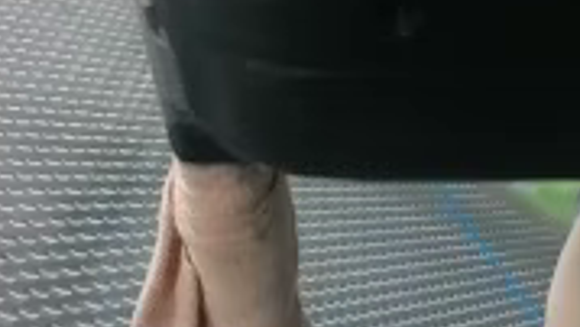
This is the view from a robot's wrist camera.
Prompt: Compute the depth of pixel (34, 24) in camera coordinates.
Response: Approximately 82.1 centimetres

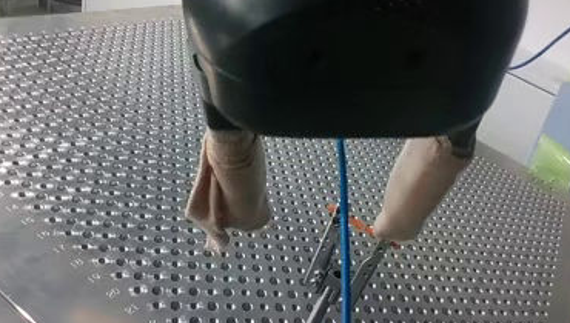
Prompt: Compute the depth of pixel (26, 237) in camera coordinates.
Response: Approximately 37.5 centimetres

